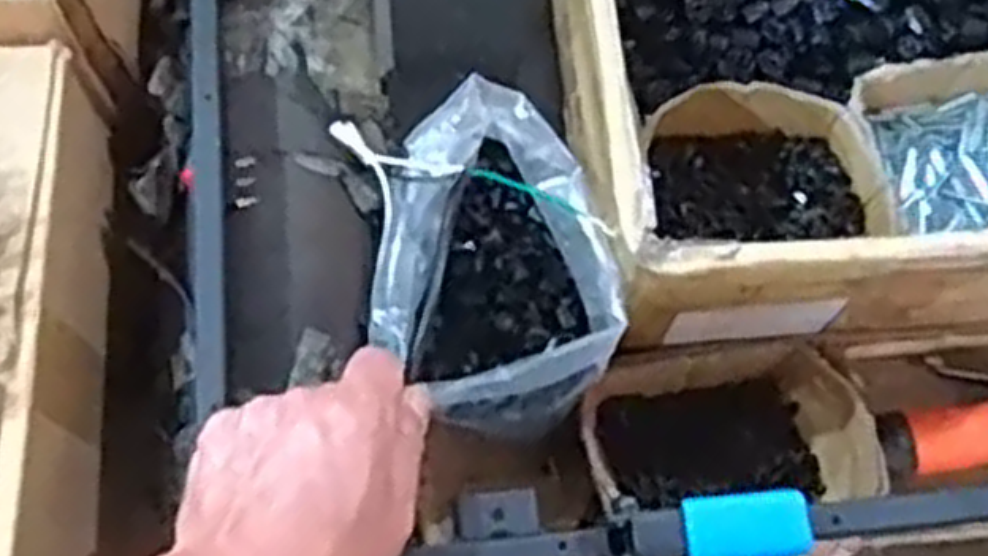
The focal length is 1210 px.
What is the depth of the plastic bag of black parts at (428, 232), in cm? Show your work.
Edge pixels: (426, 116), (540, 437)
Actual size ≈ 19.9 cm
Apparent size = √((540 − 426)² + (437 − 116)²) = 341 px
Distance from the camera = focal length × actual size ÷ apparent size = 1210 × 19.9 ÷ 341 = 70.6 cm
